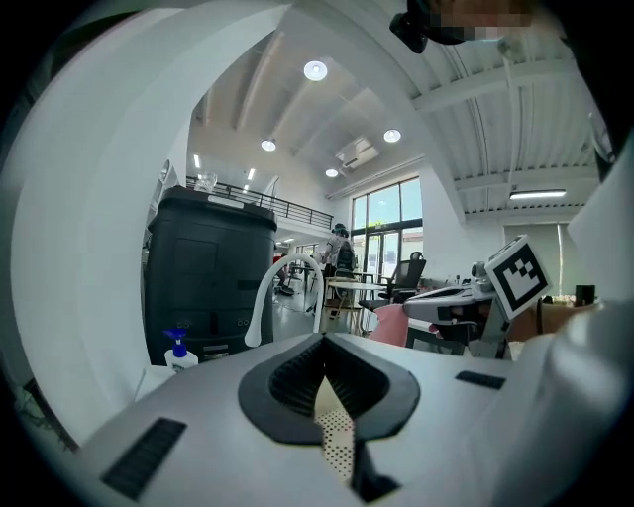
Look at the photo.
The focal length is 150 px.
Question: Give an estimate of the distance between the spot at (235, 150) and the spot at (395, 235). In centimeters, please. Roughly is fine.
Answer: 652 cm

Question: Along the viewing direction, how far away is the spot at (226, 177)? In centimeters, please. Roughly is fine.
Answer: 471 cm

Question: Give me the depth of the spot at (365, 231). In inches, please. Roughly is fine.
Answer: 241 in

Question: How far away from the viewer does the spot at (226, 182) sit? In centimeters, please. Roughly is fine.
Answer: 482 cm

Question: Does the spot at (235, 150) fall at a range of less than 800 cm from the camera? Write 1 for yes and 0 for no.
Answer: 1

